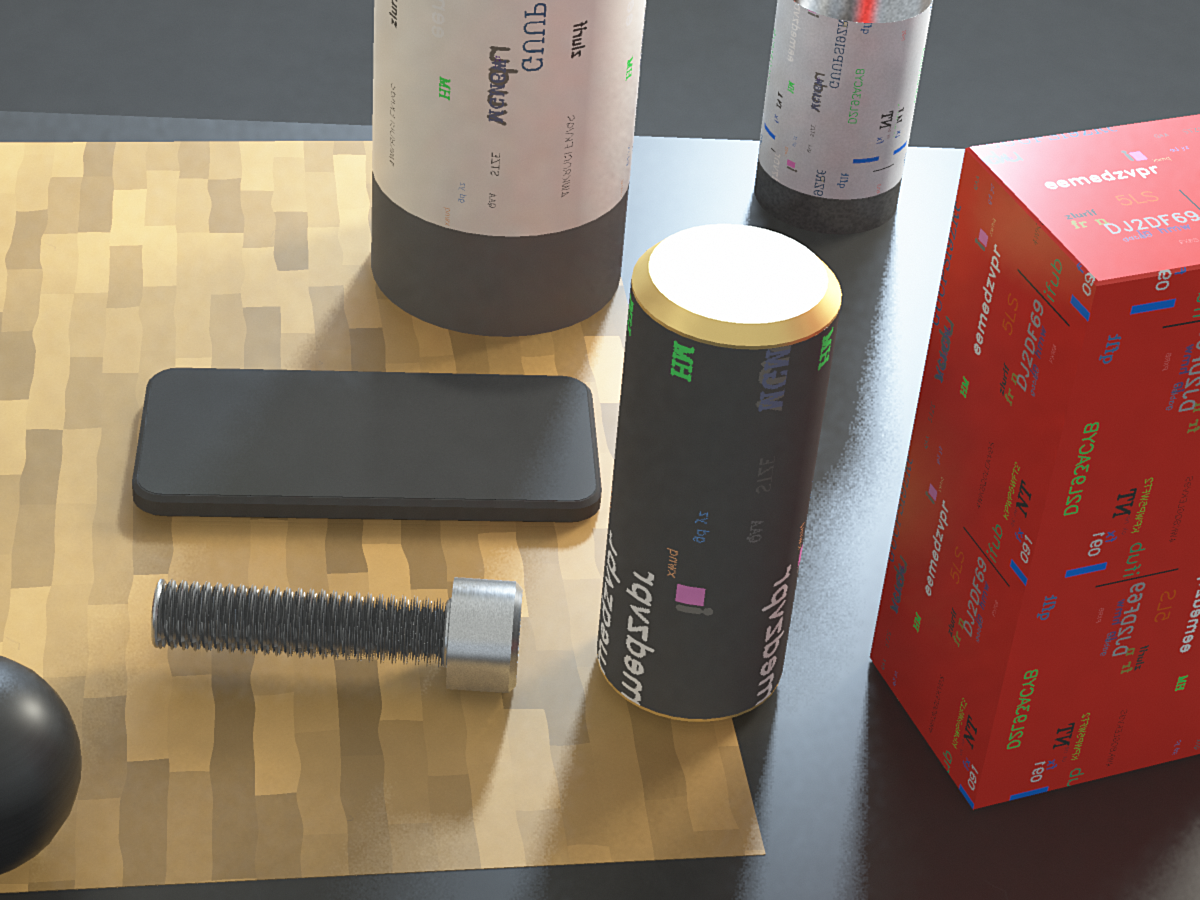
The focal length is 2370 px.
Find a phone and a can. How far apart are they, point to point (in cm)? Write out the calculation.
Phone: pixel (367, 446), depth ≈ 73.3 cm
Can: pixel (713, 468), depth ≈ 59.8 cm
Gap in the image plane ≈ 10.1 cm
Depth gap = 73.3 - 59.8 = 13.5 cm
Total distance = √(gap in the image plane² + depth gap²) = √(10.1² + 13.5²) = 16.9 cm
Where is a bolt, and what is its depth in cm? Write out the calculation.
Location: (352, 626)
Opposite edges: (152, 612), (519, 637)
Span in the image = √((519 - 152)² + (637 - 612)²) = 368 px
Actual span ≈ 10.1 cm
Distance from the camera = focal length × actual span / span in the image = 2370 × 10.1 / 368 = 65.0 cm
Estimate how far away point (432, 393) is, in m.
0.76
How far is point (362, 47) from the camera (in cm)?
272.6
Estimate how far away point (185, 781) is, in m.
0.63
